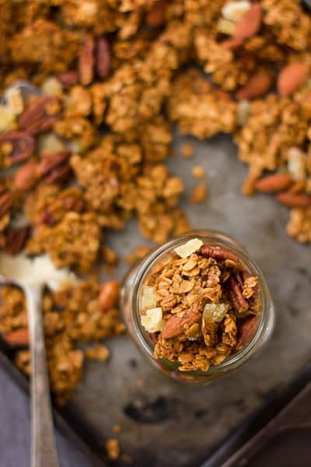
In the real world, how wide is the glass jar at (144,336)?
(A) 33.0 centimetres (B) 16.3 centimetres (C) 8.1 centimetres
Answer:
C
wondering how long the whole almond at (179,324) is
[cm]
Answer:
2.1 centimetres
Estimate the actual length of the pecan half at (86,61).
(A) 7.2 centimetres (B) 3.1 centimetres (C) 2.0 centimetres (D) 4.7 centimetres
Answer:
B
For the log: distance between the glass jar at (144,336) and the pecan half at (86,61)?
(A) 18.7 centimetres (B) 8.7 centimetres
Answer:
A
